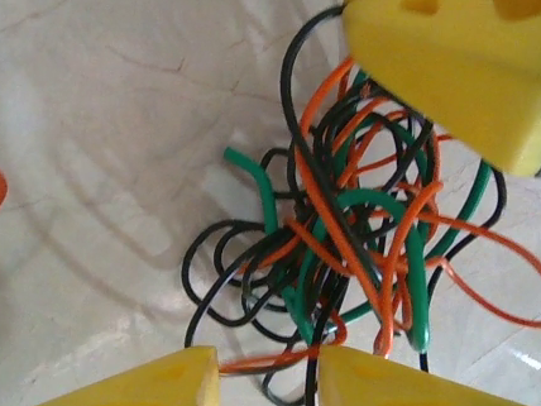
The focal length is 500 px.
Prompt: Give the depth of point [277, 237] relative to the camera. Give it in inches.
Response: Point [277, 237] sits about 4.3 inches away.

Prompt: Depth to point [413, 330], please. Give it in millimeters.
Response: The camera is 94 millimeters from point [413, 330].

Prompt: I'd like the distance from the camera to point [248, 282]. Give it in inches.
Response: Somewhere near 4.5 inches.

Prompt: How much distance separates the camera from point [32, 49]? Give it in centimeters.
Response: I'd say 9.2 centimeters.

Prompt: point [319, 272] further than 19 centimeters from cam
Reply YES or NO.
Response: NO.

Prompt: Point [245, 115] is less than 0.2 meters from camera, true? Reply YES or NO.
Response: YES.

